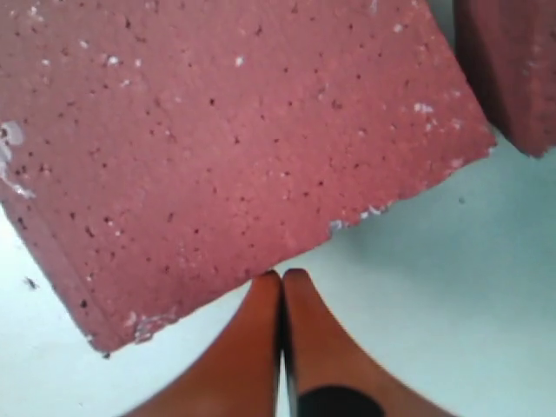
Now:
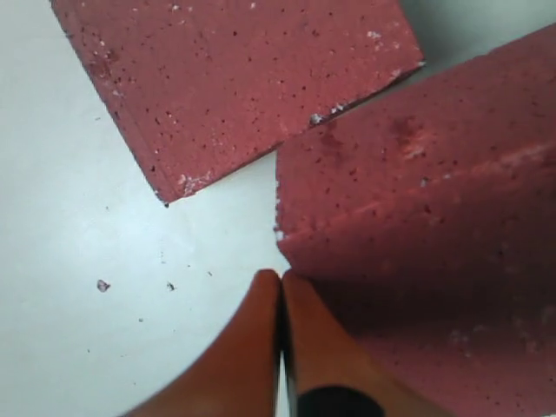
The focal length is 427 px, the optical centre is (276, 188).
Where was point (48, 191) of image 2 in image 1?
out of view
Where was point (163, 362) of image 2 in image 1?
[20, 383]
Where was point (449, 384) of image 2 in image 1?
out of view
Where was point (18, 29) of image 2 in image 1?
out of view
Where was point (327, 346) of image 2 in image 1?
on the gripper
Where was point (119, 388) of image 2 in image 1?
out of view
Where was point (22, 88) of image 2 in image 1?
out of view
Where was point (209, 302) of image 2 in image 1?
hidden
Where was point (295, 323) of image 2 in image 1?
on the gripper
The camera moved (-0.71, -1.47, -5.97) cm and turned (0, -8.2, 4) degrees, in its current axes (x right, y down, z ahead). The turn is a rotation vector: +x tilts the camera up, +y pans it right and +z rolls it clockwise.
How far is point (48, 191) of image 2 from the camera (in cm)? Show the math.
Same point in image 1: out of view, so can't triangulate
Depth by eye ≈ 24.0 cm
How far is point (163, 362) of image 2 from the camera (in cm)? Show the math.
Same point in image 1: (20, 383)
Lens distortion: small
Corrected for the turn = (20, 383) rotated by (0, 8.2, -4) degrees = (110, 384)
Parallax in x = 110 - 163 = -53 px
Pixels from centre = 110 - 276 = -166 px
Depth = (focal length · move right - pixels from centre · move ahead) / parallax = (427 · (-0.71) - (-166) · (-5.97)) / (-53) = (-303.17 - 991.02) / (-53) = -1294.19 / (-53) = 24.4 cm
